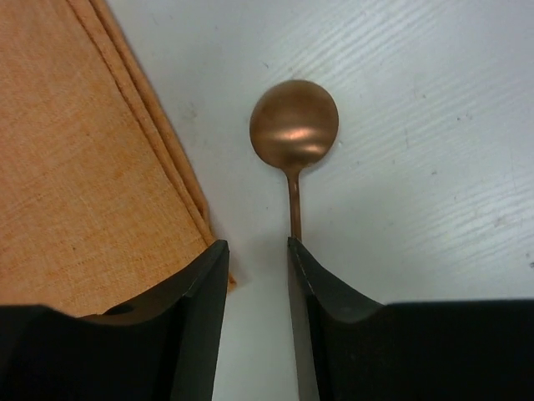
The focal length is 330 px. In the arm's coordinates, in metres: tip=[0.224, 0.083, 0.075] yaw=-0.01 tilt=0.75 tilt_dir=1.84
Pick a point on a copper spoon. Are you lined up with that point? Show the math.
Copper spoon: pixel (294, 125)
Spot straight below the gripper: (281, 221)
Gap right in the image ≈ 0.012 m
Gap up in the image ≈ 0.054 m
Image right, in the arm's axes = (cos(yaw), sin(yaw)) = (cos(-0.01), sin(-0.01)) = (1.000, -0.010)
Image up, in the arm's axes = (-sin(yaw), cos(yaw)) = (0.010, 1.000)
Move = gap right × image right + gap up × image up = 0.012 × (1.000, -0.010) + 0.054 × (0.010, 1.000) = (0.013, 0.054) m
New position = tip + move = (0.224, 0.083) + (0.013, 0.054) = (0.237, 0.137) m
Length of the move = √(0.013² + 0.054²) = 0.056 m
Lined up (within 0.02 m)? 0.056 ≥ 0.02, so no
